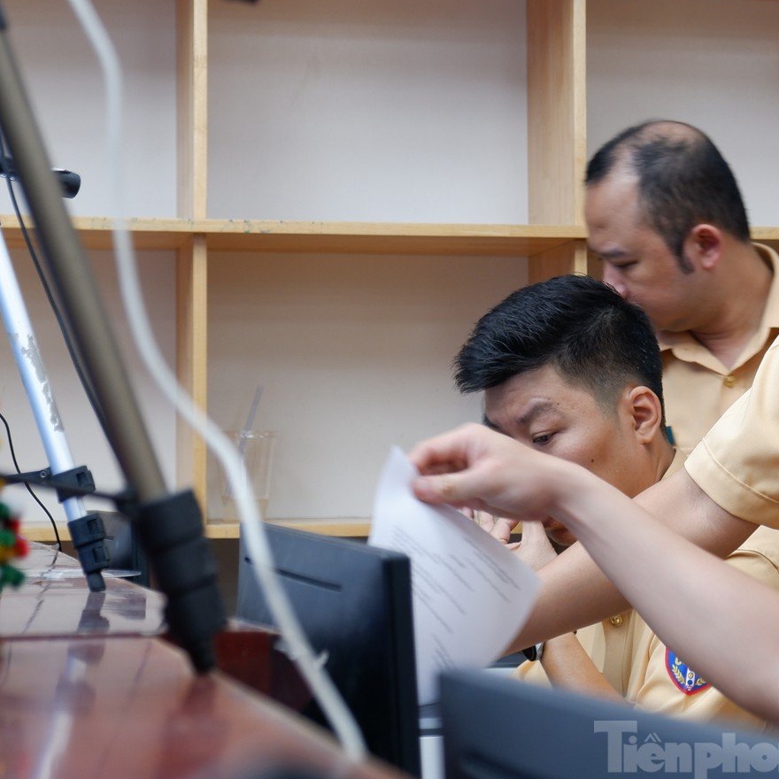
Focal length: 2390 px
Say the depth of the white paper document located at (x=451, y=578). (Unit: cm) 167.4
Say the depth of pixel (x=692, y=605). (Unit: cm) 193.8
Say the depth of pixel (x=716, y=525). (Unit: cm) 229.3
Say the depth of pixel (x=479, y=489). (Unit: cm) 184.0
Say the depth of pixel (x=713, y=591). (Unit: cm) 193.7
